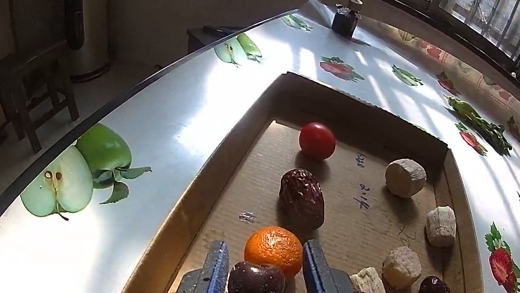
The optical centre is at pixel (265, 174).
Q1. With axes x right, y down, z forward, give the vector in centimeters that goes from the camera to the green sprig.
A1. (42.8, -10.8, 41.8)

